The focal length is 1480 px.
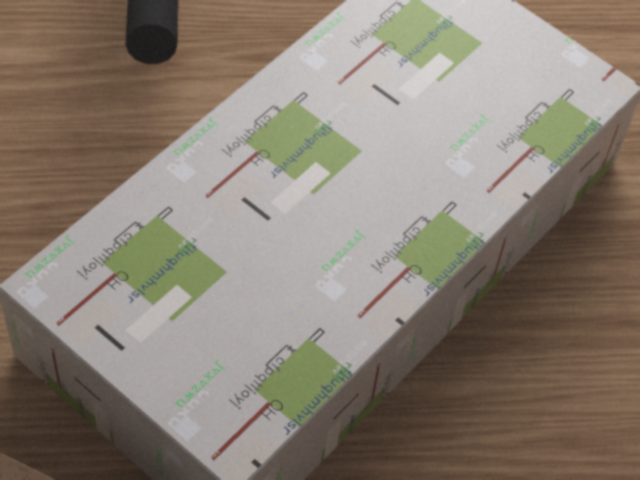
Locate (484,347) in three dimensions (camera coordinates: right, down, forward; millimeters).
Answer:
(70, 46, 628)

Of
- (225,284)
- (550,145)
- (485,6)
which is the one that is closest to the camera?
(225,284)

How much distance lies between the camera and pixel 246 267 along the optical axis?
57.6 cm

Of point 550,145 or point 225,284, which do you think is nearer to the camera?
point 225,284

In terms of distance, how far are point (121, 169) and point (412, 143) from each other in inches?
5.46

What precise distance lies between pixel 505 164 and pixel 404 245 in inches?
2.35

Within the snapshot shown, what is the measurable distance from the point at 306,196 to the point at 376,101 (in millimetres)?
58

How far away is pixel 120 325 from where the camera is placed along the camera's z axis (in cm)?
55.9

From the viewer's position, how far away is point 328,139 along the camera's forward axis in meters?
0.61

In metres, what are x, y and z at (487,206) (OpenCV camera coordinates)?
(0.068, -0.014, 0.598)

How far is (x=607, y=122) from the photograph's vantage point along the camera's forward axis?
626 mm

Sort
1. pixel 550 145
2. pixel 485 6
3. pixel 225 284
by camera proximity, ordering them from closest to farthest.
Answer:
1. pixel 225 284
2. pixel 550 145
3. pixel 485 6

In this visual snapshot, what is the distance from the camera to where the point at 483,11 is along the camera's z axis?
0.66m

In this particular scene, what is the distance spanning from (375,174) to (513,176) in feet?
0.19

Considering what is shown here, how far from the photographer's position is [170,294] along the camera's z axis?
0.57m

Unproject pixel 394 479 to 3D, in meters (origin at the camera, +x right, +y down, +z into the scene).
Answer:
(0.030, 0.096, 0.592)

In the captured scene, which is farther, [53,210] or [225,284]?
[53,210]

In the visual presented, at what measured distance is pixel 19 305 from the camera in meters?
0.56

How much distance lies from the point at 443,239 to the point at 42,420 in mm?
177

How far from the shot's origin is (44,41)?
0.70m

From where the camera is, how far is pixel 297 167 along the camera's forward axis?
23.75 inches

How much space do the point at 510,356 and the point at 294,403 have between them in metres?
0.12
